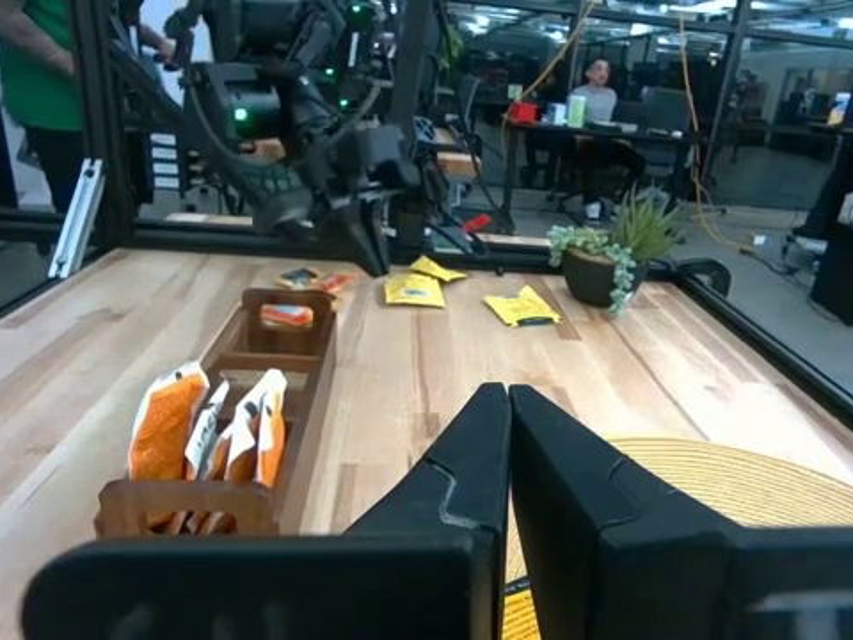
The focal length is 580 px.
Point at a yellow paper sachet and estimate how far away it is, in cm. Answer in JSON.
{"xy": [413, 287], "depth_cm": 66.4}
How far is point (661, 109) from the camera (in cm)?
430.8
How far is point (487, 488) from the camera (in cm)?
6.7
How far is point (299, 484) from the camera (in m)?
0.30
